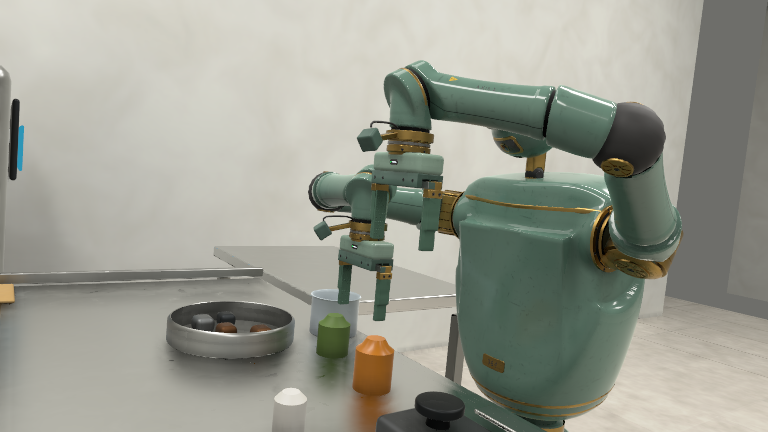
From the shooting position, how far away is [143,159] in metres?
2.729

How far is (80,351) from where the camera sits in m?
1.001

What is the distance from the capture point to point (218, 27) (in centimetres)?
286.6

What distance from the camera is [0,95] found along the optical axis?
156.9 cm

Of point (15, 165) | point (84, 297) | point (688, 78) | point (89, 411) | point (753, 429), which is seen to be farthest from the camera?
point (688, 78)

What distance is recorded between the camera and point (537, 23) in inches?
167.43

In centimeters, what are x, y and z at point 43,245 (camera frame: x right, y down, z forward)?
(-158.4, 13.7, 252.4)

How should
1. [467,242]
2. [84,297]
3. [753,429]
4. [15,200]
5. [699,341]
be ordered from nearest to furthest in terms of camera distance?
1. [467,242]
2. [84,297]
3. [15,200]
4. [753,429]
5. [699,341]

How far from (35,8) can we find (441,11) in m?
2.377

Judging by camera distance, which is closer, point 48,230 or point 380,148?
point 48,230

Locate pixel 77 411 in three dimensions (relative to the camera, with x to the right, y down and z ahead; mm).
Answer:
(-436, 278, 772)

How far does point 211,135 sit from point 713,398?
11.438 ft

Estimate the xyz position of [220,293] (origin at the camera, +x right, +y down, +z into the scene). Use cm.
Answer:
(-46.4, 22.0, 153.9)

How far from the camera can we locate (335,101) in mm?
3313

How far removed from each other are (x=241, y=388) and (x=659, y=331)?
5.185 m

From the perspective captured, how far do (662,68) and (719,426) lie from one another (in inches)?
141.45

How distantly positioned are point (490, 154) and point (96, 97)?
8.748 ft

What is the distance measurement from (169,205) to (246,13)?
1113mm

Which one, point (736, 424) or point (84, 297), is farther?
point (736, 424)

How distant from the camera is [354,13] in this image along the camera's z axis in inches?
130.68

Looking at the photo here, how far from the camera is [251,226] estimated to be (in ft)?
10.153

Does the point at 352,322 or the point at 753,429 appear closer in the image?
the point at 352,322

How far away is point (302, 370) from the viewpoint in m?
1.009
